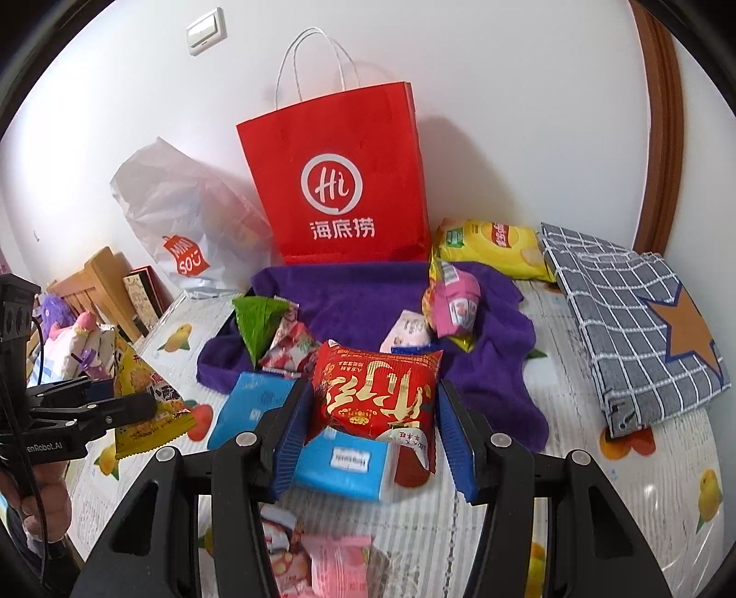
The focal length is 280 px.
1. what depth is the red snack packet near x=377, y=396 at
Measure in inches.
4.1 in
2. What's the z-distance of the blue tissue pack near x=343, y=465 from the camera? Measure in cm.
17.2 cm
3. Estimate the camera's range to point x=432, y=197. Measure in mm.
434 mm
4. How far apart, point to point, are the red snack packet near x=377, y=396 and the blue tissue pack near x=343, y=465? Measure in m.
0.102 m
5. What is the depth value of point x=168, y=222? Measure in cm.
33.3 cm
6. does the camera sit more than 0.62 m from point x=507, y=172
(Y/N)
N
